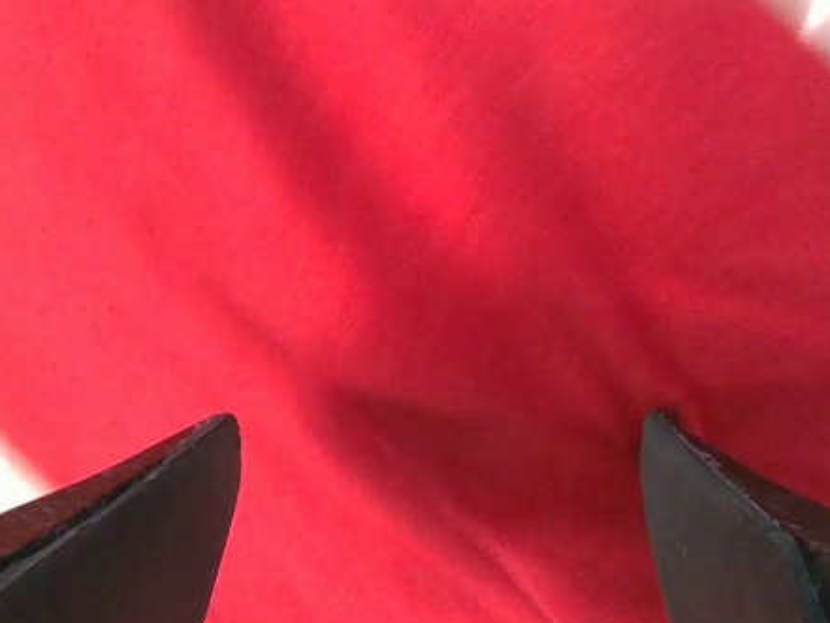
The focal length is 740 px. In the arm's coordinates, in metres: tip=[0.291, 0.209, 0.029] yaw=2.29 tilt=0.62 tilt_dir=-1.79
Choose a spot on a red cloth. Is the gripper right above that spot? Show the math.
Red cloth: pixel (437, 187)
Going straight down, the gripper lands at: (462, 407)
Offset right in the image ≈ -0.007 m
Offset up in the image ≈ 0.046 m
Image right, in the arm's axes = (cos(yaw), sin(yaw)) = (cos(2.29), sin(2.29)) = (-0.659, 0.752)
Image up, in the arm's axes = (-sin(yaw), cos(yaw)) = (-0.752, -0.659)
Move = offset right × image right + offset up × image up = -0.007 × (-0.659, 0.752) + 0.046 × (-0.752, -0.659) = (-0.030, -0.036) m
Target = tip + move = (0.291, 0.209) + (-0.030, -0.036) = (0.261, 0.173) m
Distance to move = √((-0.030)² + (-0.036)²) = 0.047 m
Lined up (within 0.02 m)? 0.047 ≥ 0.02, so no
